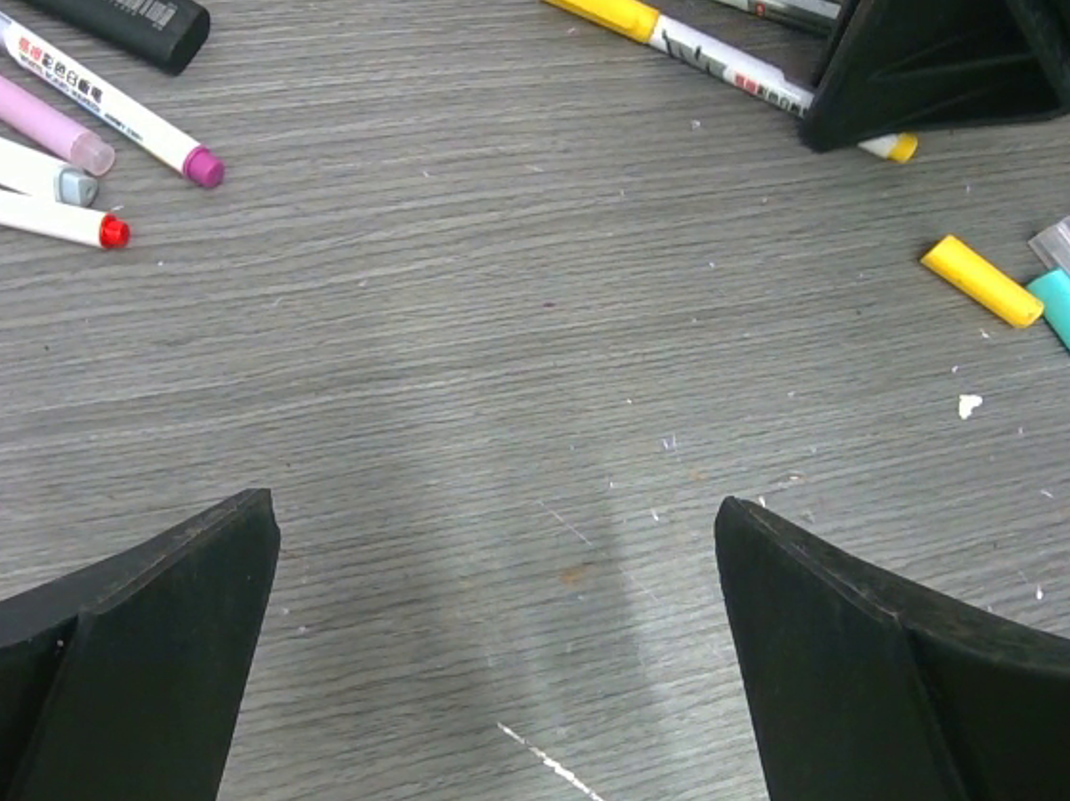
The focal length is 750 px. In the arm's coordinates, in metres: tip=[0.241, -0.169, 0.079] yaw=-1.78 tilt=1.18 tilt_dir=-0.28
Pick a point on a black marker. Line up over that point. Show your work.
Black marker: pixel (121, 4)
Where the gripper would land: (460, 551)
Gap right in the picture ≈ -0.108 m
Gap up in the picture ≈ 0.157 m
Picture right, in the arm's axes = (cos(yaw), sin(yaw)) = (cos(-1.78), sin(-1.78)) = (-0.208, -0.978)
Picture up, in the arm's axes = (-sin(yaw), cos(yaw)) = (0.978, -0.208)
Move = gap right × picture right + gap up × picture up = -0.108 × (-0.208, -0.978) + 0.157 × (0.978, -0.208) = (0.176, 0.073) m
New position = tip + move = (0.241, -0.169) + (0.176, 0.073) = (0.417, -0.096) m
Length of the move = √(0.176² + 0.073²) = 0.191 m
Lined up before the move (within 0.02 m)? 0.191 ≥ 0.02, so no
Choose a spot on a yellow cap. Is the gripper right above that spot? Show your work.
Yellow cap: pixel (948, 260)
Where the gripper would land: (460, 551)
Gap right in the picture ≈ 0.159 m
Gap up in the picture ≈ 0.098 m
Picture right, in the arm's axes = (cos(yaw), sin(yaw)) = (cos(-1.78), sin(-1.78)) = (-0.208, -0.978)
Picture up, in the arm's axes = (-sin(yaw), cos(yaw)) = (0.978, -0.208)
Move = gap right × picture right + gap up × picture up = 0.159 × (-0.208, -0.978) + 0.098 × (0.978, -0.208) = (0.063, -0.176) m
New position = tip + move = (0.241, -0.169) + (0.063, -0.176) = (0.304, -0.345) m
Length of the move = √(0.063² + (-0.176)²) = 0.187 m
Lined up (within 0.02 m)? 0.187 ≥ 0.02, so no
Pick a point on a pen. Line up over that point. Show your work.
Pen: pixel (634, 18)
Where the gripper would land: (460, 551)
Gap right in the picture ≈ 0.053 m
Gap up in the picture ≈ 0.180 m
Picture right, in the arm's axes = (cos(yaw), sin(yaw)) = (cos(-1.78), sin(-1.78)) = (-0.208, -0.978)
Picture up, in the arm's axes = (-sin(yaw), cos(yaw)) = (0.978, -0.208)
Move = gap right × picture right + gap up × picture up = 0.053 × (-0.208, -0.978) + 0.180 × (0.978, -0.208) = (0.165, -0.089) m
New position = tip + move = (0.241, -0.169) + (0.165, -0.089) = (0.406, -0.258) m
Length of the move = √(0.165² + (-0.089)²) = 0.187 m
Lined up before the move (within 0.02 m)? 0.187 ≥ 0.02, so no
